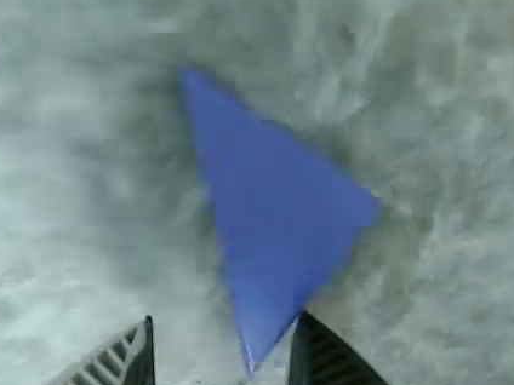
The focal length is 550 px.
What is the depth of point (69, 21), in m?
0.104
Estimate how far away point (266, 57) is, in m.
0.107
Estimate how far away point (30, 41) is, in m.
0.105
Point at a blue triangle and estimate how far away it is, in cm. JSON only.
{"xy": [290, 211], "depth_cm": 11.9}
